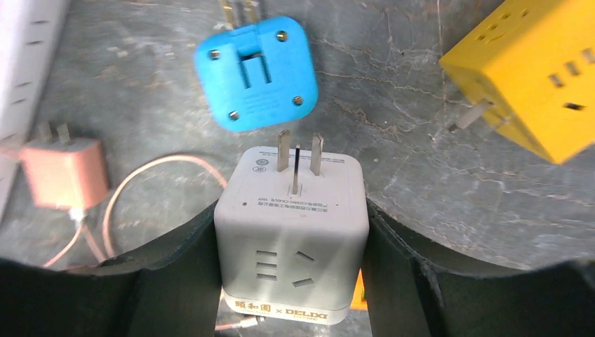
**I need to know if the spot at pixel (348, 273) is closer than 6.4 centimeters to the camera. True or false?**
False

